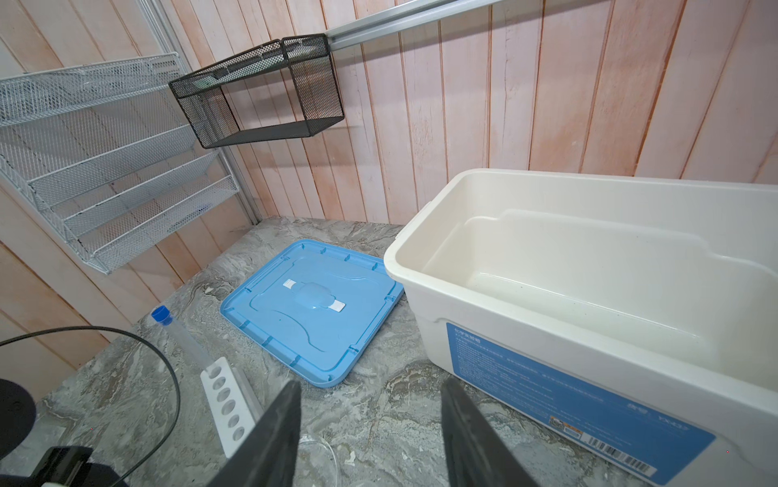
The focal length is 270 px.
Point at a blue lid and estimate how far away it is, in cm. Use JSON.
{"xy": [312, 307], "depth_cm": 50.0}
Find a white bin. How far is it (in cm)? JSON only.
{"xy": [593, 291], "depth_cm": 36.8}
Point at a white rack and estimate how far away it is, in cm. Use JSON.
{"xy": [103, 159], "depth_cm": 49.2}
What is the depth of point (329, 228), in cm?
72.9
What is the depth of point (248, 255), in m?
0.71
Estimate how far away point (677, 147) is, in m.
0.37
